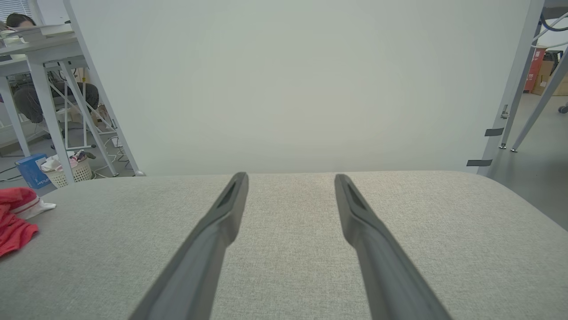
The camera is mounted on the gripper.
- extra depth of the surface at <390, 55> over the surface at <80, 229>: 16.1 centimetres
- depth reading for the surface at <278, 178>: 49.0 centimetres
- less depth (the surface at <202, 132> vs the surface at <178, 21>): the surface at <178, 21>
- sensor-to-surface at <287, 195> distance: 41.3 centimetres
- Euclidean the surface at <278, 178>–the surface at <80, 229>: 37.6 centimetres
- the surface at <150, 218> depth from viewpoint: 38.0 centimetres
